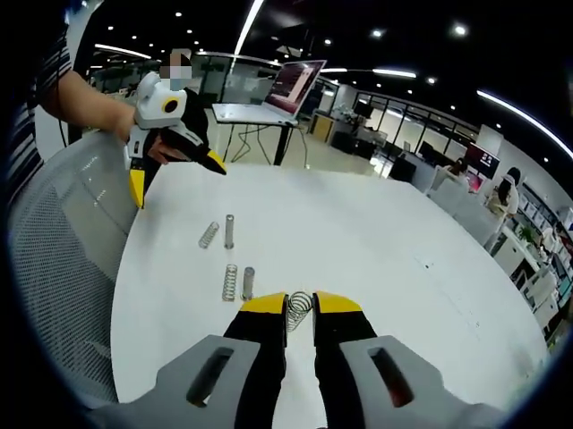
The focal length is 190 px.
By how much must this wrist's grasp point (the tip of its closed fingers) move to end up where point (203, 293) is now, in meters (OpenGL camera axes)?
(-0.121, -0.045, -0.080)

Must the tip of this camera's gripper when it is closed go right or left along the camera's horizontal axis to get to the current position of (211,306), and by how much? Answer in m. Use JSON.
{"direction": "left", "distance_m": 0.106}

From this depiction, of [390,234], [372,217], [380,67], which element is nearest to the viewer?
[390,234]

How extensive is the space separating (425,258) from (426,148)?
499.6cm

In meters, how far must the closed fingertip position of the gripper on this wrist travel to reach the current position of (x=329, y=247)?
0.23

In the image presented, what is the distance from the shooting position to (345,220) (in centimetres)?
44.5

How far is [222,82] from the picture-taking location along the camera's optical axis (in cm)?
435.0

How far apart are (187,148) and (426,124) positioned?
6.11m

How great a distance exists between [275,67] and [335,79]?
1.99 metres

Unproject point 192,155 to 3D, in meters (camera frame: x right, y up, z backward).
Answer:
(-0.170, 0.092, -0.270)

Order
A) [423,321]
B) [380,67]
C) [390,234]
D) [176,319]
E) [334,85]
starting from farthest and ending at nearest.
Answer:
1. [334,85]
2. [380,67]
3. [390,234]
4. [423,321]
5. [176,319]

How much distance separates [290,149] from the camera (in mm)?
3682

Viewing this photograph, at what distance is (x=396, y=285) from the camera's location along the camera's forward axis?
0.973ft

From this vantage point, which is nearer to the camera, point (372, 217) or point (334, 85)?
point (372, 217)

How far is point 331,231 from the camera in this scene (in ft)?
1.29

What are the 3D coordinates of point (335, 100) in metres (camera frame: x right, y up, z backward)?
(1.274, 3.493, -5.191)

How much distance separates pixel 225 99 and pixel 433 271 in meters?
5.92

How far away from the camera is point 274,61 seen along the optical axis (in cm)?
432.4

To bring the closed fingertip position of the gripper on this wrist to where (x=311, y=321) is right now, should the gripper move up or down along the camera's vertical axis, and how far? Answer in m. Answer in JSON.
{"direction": "down", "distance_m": 0.081}

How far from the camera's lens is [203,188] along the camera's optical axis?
0.41 m

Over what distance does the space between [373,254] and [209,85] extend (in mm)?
6123

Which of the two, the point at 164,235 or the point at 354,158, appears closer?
the point at 164,235

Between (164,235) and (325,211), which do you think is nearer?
(164,235)

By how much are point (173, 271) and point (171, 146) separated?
202 mm

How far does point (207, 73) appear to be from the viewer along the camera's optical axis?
4.09 metres

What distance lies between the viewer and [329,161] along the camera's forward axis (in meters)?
3.74

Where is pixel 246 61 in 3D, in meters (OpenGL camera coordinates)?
(-1.430, 4.426, -4.179)
